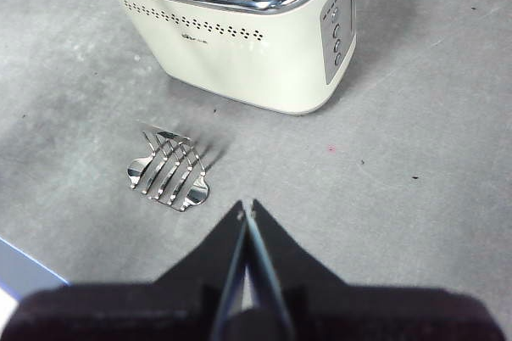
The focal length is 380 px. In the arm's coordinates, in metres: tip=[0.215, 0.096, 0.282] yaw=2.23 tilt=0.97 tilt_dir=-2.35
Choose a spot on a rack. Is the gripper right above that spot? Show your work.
Rack: pixel (170, 167)
Where the gripper would land: (301, 334)
Gap right in the image ≈ -0.145 m
Gap up in the image ≈ 0.180 m
Image right, in the arm's axes = (cos(yaw), sin(yaw)) = (cos(2.23), sin(2.23)) = (-0.612, 0.790)
Image up, in the arm's axes = (-sin(yaw), cos(yaw)) = (-0.790, -0.612)
Move = gap right × image right + gap up × image up = -0.145 × (-0.612, 0.790) + 0.180 × (-0.790, -0.612) = (-0.053, -0.225) m
New position = tip + move = (0.215, 0.096) + (-0.053, -0.225) = (0.162, -0.129) m
Length of the move = √((-0.053)² + (-0.225)²) = 0.231 m
Lined up (within 0.02 m)? 0.231 ≥ 0.02, so no
